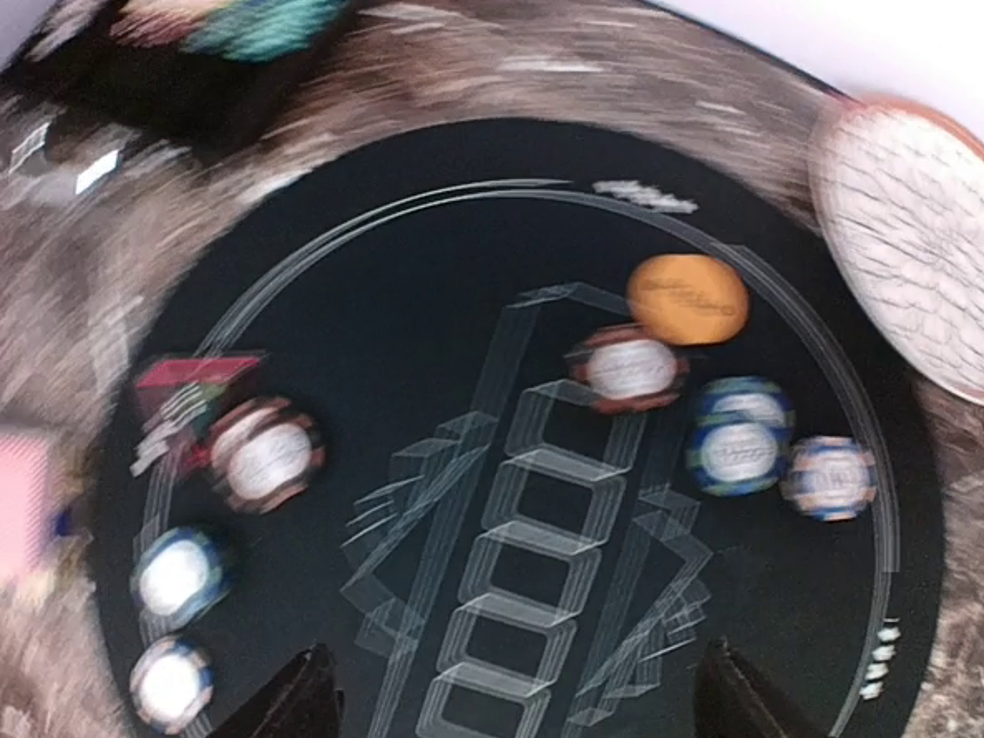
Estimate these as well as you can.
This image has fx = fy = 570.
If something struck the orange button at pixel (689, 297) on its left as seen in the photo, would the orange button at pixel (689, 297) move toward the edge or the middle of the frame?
the edge
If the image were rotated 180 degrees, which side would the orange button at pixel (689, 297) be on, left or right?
left
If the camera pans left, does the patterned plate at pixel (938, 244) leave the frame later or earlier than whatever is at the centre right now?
earlier
